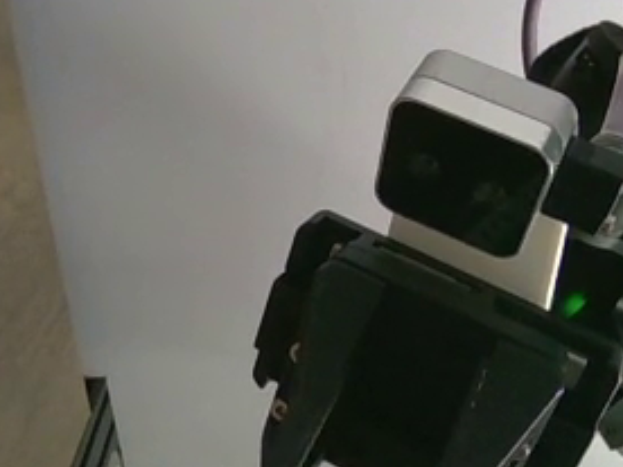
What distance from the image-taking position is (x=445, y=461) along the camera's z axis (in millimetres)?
212

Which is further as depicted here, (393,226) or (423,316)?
(393,226)

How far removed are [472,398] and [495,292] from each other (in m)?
0.043

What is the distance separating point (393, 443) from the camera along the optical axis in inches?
10.39

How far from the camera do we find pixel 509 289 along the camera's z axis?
260 mm

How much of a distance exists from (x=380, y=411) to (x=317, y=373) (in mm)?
48

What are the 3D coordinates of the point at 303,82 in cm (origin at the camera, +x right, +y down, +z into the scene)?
(-0.7, -12.9, 74.9)

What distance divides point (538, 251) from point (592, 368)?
0.119 feet

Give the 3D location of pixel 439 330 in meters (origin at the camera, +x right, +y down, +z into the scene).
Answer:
(0.035, 0.027, 0.245)

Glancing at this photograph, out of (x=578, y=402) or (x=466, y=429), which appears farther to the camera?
(x=578, y=402)

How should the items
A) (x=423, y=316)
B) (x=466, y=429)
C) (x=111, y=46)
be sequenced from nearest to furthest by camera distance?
(x=466, y=429)
(x=423, y=316)
(x=111, y=46)

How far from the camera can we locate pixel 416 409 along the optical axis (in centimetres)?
25.8

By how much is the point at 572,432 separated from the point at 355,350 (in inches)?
2.76

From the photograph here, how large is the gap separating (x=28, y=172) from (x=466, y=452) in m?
0.530

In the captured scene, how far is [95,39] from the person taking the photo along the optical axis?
0.720m

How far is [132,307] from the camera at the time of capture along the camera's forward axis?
79.9cm

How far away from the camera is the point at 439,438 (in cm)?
25.8

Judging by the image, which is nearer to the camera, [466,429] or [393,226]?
[466,429]

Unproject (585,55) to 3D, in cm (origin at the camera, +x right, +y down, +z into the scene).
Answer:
(9.2, -6.0, 29.6)

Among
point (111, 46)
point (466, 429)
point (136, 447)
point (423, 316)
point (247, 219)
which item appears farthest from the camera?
point (136, 447)

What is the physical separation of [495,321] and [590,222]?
0.037 metres

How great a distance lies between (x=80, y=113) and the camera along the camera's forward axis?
29.04 inches

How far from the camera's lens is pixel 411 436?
26.2 cm
